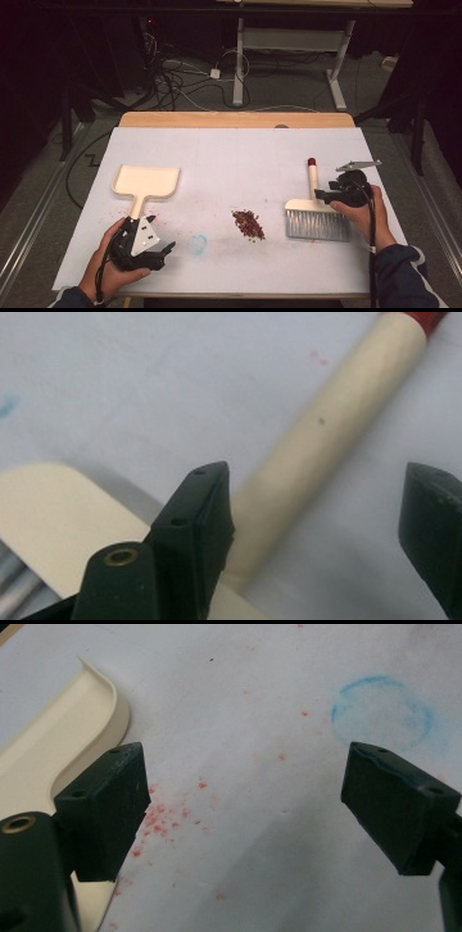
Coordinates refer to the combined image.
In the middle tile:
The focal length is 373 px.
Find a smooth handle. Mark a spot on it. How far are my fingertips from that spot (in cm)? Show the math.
Where the fingertips would meet: pixel (316, 501), depth ~ 11.2 cm
Smooth handle: pixel (332, 429), depth ~ 13.3 cm
Ahead = object depth - fingertip depth = 13.3 - 11.2 = 2.1 cm
Right of the fingertips ~ 0.8 cm
Down from the fingertips ~ -2.4 cm
Distance = sqrt(ahead**2 + right**2 + down**2) = sqrt(2.1**2 + 0.8**2 + (-2.4)**2) = 3.3 cm
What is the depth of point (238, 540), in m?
0.124
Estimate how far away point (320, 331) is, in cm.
16.8
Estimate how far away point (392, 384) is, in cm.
14.3
